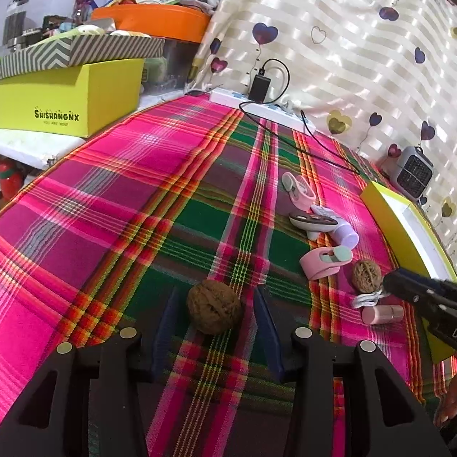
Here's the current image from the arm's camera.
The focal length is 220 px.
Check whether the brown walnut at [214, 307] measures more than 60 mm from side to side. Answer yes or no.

No.

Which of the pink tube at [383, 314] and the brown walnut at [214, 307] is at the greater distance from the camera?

The pink tube.

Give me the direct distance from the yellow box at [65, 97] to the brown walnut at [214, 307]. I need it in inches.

11.1 in.

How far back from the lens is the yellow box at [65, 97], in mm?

184 mm.

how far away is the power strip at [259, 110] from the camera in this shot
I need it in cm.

43.4 cm.

